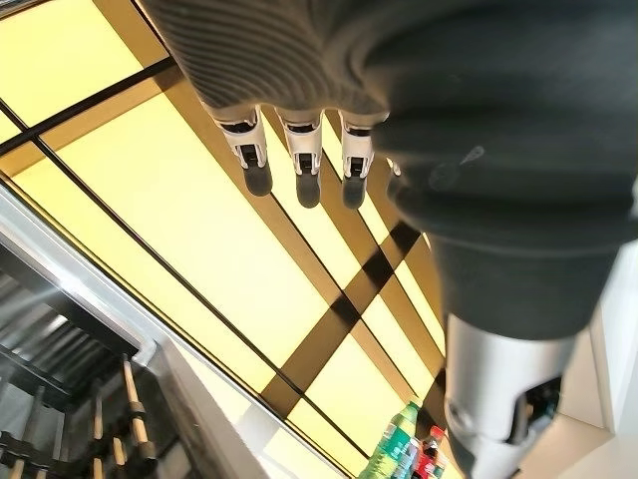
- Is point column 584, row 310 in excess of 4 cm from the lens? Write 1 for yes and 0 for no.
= 1
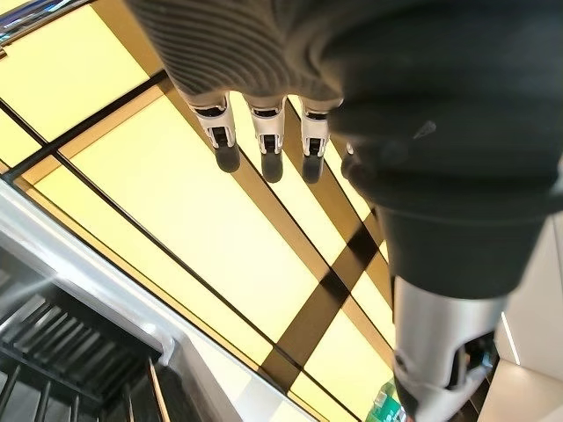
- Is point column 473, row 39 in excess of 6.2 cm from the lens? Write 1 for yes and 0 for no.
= 0
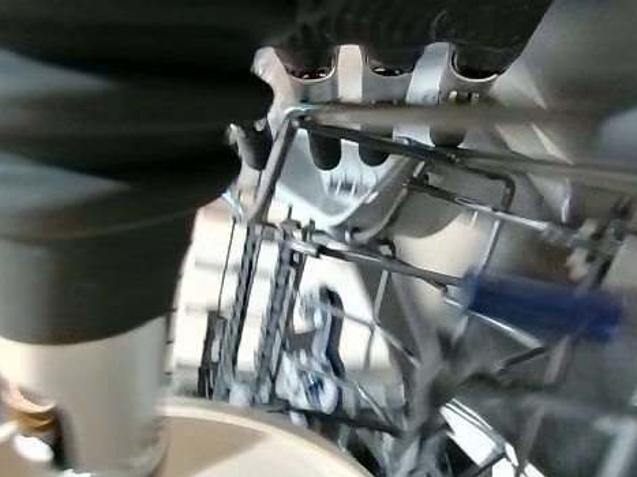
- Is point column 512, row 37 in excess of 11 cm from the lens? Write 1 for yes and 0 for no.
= 0
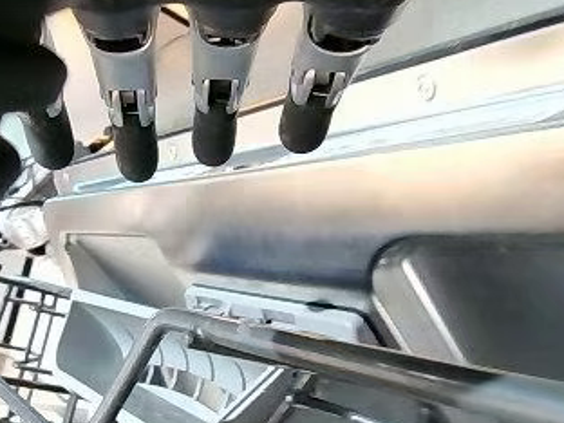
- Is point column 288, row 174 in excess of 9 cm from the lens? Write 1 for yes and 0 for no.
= 1
